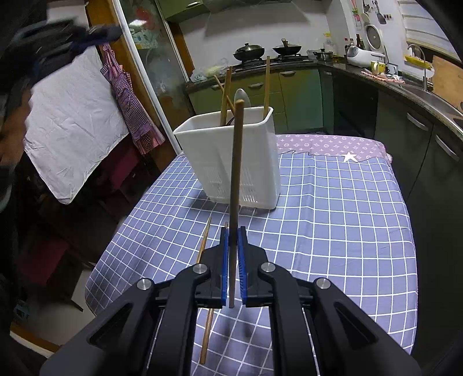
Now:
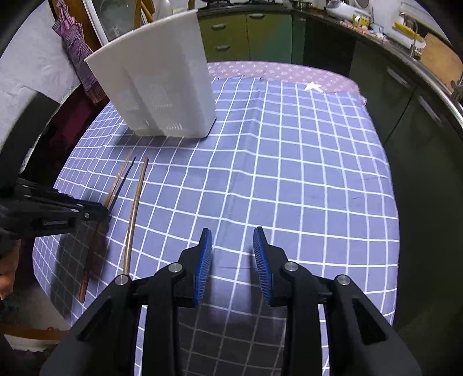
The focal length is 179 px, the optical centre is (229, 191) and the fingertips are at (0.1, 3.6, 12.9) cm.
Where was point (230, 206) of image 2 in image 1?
[298, 262]
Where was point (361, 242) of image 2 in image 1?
[387, 278]
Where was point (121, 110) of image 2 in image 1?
[203, 181]
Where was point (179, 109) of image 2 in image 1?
[259, 188]
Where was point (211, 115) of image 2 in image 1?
[278, 192]
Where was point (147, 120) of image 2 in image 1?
[226, 192]
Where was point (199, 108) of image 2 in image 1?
[274, 189]
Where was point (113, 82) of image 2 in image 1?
[202, 158]
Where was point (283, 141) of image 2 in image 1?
[331, 211]
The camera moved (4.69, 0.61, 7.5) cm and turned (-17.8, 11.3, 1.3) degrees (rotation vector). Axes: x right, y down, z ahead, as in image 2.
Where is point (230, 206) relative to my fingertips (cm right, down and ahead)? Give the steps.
In image 1: (298, 262)
Lens distortion: too large to triangulate
Estimated depth: about 17.6 cm
Right of the camera = (x - centre x) * depth / focal length = (230 - 229) * 17.6 / 179 = 0.1 cm
Down from the camera = (y - centre y) * depth / focal length = (206 - 191) * 17.6 / 179 = 1.5 cm
From the fingertips = (right, down, depth) - fingertips = (0.1, 1.5, 17.6) - (0.1, 3.6, 12.9) = (0.0, -2.1, 4.7) cm
Would the fingertips close on that exact spot? no
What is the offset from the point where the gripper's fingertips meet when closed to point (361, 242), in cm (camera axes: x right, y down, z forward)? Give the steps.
In image 1: (387, 278)
Lens distortion: too large to triangulate
Estimated depth: about 13.8 cm
Right of the camera: about 13.2 cm
Down from the camera: about 5.2 cm
From the fingertips = (right, down, depth) - fingertips = (13.2, 5.2, 13.8) - (0.1, 3.6, 12.9) = (13.1, 1.6, 0.9) cm
Would the fingertips close on that exact spot? no
